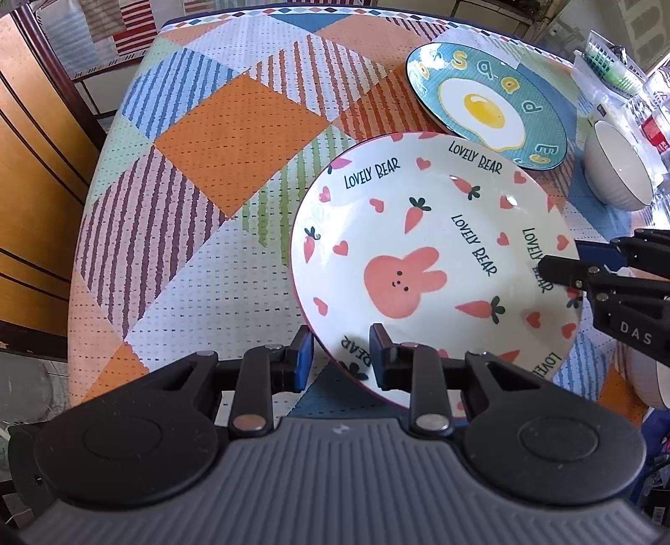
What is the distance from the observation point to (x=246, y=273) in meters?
0.208

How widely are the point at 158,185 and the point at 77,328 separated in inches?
5.39

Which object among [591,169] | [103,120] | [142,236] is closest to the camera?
[142,236]

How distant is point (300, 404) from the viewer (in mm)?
181

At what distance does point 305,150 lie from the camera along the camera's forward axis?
0.250 metres

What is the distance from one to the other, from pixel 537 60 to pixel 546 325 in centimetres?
50.7

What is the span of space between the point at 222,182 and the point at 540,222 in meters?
0.244

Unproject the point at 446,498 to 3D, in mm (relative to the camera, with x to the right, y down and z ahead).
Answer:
(18, 41, 39)

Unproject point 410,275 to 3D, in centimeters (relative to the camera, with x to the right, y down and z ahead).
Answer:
(4.5, 1.0, 19.6)

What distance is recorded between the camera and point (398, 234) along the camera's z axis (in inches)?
8.16

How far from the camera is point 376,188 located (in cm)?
21.1

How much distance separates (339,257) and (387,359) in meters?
0.093

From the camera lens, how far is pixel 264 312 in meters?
0.200

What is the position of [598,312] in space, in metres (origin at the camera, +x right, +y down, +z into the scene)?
(0.134, 0.028, 0.118)

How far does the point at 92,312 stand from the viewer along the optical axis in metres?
0.182

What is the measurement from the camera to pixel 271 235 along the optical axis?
22.0 cm

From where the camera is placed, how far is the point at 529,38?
2.991 ft

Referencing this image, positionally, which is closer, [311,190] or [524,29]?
[311,190]

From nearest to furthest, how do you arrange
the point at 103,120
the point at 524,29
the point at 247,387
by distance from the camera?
1. the point at 247,387
2. the point at 524,29
3. the point at 103,120

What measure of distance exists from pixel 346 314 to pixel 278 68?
0.897 feet

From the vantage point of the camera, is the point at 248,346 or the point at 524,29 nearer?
the point at 248,346

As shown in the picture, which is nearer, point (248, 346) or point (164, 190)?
point (248, 346)

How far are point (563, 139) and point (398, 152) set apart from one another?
0.725ft
